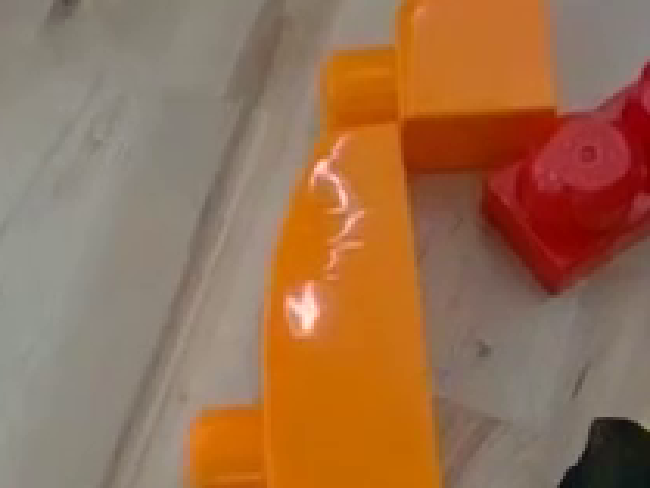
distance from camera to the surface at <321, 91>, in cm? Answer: roughly 27 centimetres
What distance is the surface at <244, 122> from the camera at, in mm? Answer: roughly 294 millimetres
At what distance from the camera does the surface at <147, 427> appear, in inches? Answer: roughly 10 inches
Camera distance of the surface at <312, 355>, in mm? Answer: roughly 235 millimetres
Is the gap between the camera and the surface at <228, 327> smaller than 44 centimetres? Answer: yes
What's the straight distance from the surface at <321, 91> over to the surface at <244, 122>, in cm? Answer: roughly 3 centimetres
